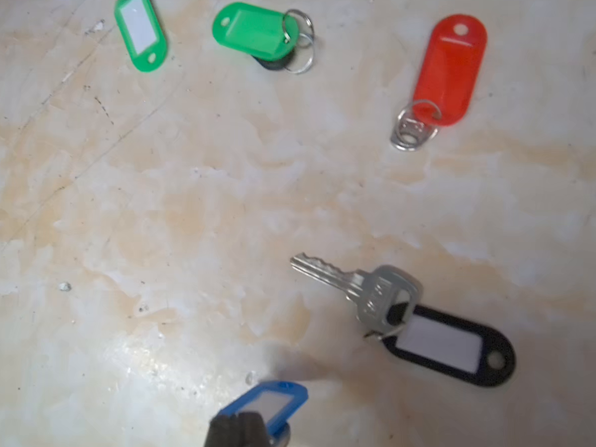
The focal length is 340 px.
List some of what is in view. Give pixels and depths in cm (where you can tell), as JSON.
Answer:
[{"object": "blue-tagged key", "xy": [272, 401]}, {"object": "black-tagged key", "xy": [447, 346], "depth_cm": 14.8}]

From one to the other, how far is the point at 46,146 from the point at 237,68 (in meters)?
0.12

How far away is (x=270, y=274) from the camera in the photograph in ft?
0.52

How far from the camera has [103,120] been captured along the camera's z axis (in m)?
0.18

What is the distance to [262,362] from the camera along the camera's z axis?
151mm

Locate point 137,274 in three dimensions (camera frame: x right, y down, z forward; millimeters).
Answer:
(-83, 24, 162)

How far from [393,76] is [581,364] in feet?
0.43

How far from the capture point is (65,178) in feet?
0.57

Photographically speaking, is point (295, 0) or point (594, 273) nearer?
point (594, 273)

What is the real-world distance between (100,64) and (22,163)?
0.237 feet

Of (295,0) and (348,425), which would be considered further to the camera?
(295,0)

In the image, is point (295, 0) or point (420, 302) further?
point (295, 0)

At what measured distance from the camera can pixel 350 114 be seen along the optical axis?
168 millimetres

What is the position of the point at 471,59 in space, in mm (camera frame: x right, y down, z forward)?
(71, -64, 165)

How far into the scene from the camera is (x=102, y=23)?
7.40 inches

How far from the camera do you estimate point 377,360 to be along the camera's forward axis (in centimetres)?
14.9

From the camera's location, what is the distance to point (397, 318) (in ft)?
0.49

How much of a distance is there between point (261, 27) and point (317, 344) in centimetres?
14.2
